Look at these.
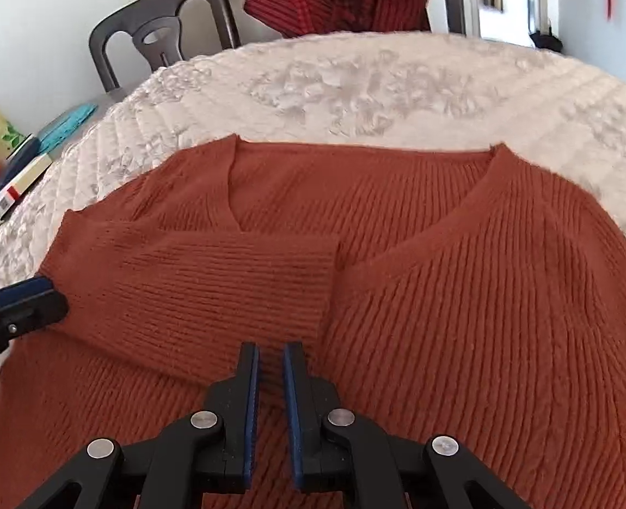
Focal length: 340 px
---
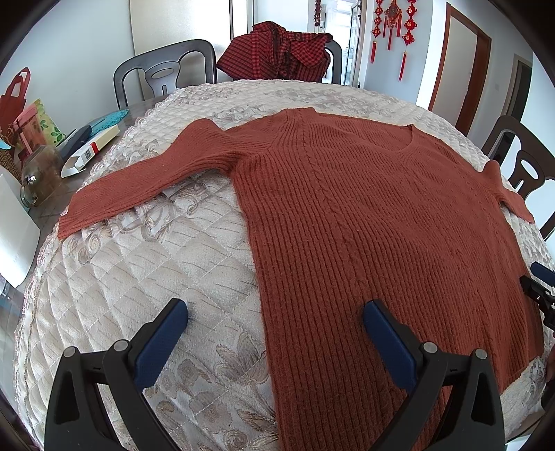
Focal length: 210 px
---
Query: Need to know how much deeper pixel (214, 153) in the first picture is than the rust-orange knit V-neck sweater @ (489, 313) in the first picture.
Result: Roughly 10.3 centimeters farther from the camera.
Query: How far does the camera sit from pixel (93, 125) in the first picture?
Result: Roughly 38.6 centimeters from the viewpoint.
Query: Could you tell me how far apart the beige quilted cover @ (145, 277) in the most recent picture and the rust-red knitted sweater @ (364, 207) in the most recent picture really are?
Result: ~15.9 centimeters
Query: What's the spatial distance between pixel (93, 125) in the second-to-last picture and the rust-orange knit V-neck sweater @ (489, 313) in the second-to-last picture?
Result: The distance is about 51.6 centimeters.
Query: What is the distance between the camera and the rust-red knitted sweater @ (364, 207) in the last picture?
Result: I'd say 14.6 centimeters.
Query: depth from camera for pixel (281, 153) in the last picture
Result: Roughly 18.1 centimeters from the viewpoint.
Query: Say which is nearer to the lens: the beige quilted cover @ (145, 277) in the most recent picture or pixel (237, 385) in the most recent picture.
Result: That's pixel (237, 385) in the most recent picture.
